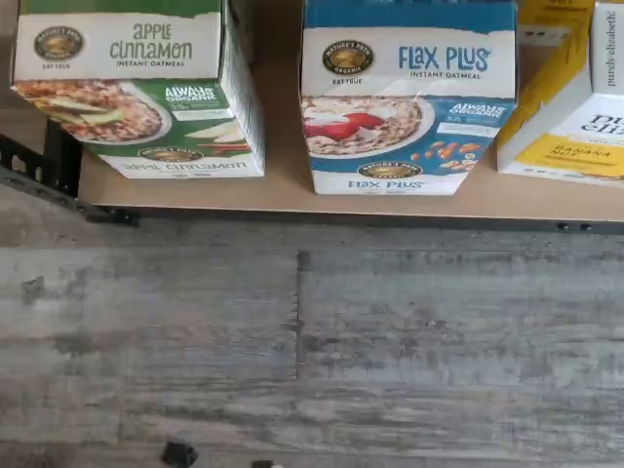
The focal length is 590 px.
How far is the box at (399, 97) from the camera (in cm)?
33.6
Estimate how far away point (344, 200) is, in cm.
53.9
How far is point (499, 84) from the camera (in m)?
0.338
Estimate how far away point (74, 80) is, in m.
0.349
